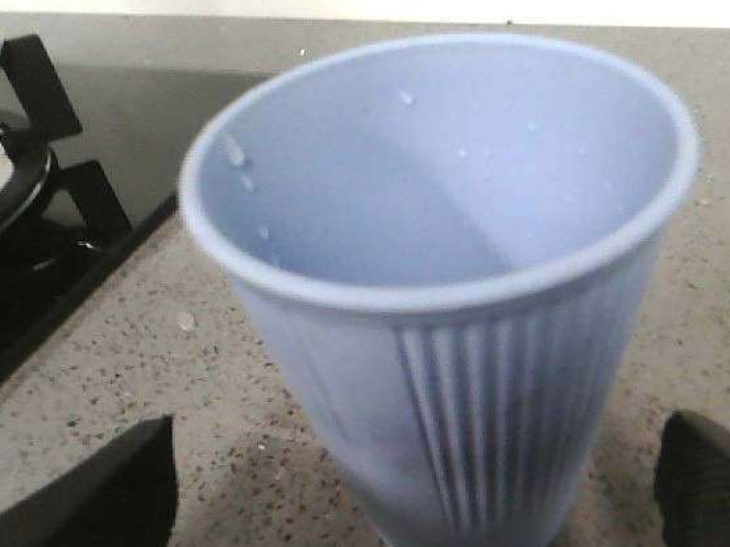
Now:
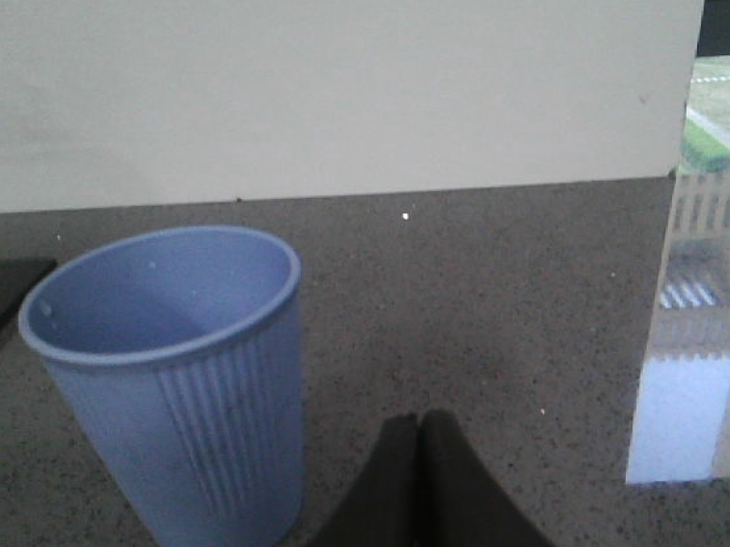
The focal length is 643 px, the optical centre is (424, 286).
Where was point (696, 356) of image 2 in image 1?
out of view
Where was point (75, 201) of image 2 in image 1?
[326, 13]
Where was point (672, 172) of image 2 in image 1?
out of view
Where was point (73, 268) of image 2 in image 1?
[284, 86]
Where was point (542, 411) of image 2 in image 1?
out of view
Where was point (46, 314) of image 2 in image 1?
[236, 163]
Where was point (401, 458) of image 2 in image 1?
on the gripper
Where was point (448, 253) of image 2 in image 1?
out of view
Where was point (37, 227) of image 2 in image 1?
[284, 41]
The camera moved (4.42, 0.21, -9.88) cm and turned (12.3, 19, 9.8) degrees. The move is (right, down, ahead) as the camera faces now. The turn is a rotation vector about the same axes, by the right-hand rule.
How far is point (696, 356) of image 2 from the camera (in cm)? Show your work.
In image 1: out of view, so can't triangulate
Estimated depth: about 33.1 cm
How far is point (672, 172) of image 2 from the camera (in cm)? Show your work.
In image 1: out of view, so can't triangulate
Estimated depth: about 53.4 cm
